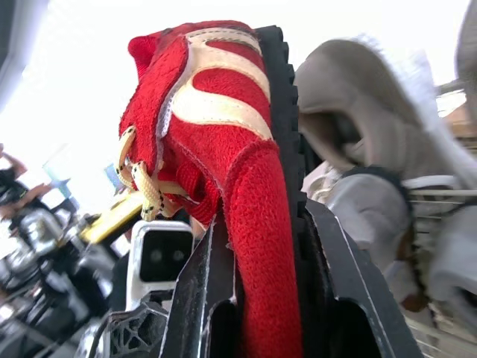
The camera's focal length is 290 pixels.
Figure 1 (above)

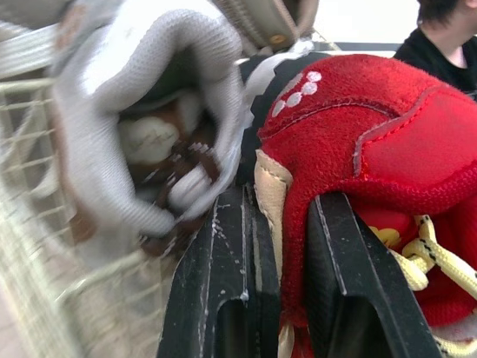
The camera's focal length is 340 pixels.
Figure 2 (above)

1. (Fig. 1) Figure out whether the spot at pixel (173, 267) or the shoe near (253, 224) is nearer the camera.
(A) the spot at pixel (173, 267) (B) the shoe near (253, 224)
(B) the shoe near (253, 224)
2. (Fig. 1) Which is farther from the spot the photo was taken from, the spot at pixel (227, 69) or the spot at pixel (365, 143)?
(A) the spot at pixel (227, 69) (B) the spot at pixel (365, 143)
(B) the spot at pixel (365, 143)
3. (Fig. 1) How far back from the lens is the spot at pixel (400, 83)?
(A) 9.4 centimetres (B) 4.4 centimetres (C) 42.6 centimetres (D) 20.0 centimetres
(D) 20.0 centimetres
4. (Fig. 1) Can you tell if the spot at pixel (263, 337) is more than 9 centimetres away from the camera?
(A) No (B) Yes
(A) No
